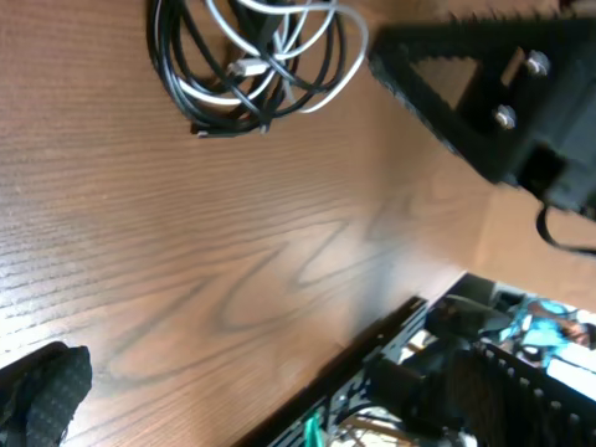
What's nearer the camera in this picture, the spot at 122,226 or the spot at 205,293? Tell me briefly. The spot at 122,226.
How much distance separates the camera from the spot at 240,291? Tell me briefly. About 32.8cm.
Say which is nearer to the lens: the spot at 574,73 or the spot at 293,261. Tell me briefly. The spot at 574,73.
Which object has the greater depth, the spot at 277,171 or the spot at 508,191? Answer in a sentence. I think the spot at 508,191.
Compute the norm of the vector from the spot at 205,293 to the spot at 293,261. Tell me briefly. About 10.5cm, straight-line.
